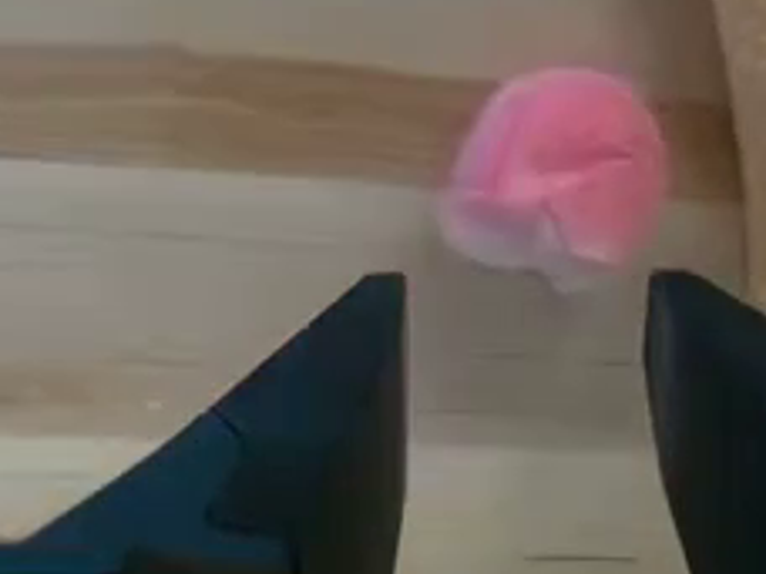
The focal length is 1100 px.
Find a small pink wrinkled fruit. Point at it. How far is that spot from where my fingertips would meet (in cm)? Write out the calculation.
Where the fingertips would meet: at (549, 324), depth ≈ 10.9 cm
Small pink wrinkled fruit: at (562, 166), depth ≈ 14.8 cm
Ahead = object depth − fingertip depth = 14.8 − 10.9 = 3.9 cm
Right of the fingertips ≈ 0.5 cm
Down from the fingertips ≈ -1.5 cm
Total distance = √(ahead² + right² + down²) = √(3.9² + 0.5² + (-1.5)²) = 4.2 cm
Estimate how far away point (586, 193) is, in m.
0.148
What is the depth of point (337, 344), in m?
0.088
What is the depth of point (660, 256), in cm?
18.2
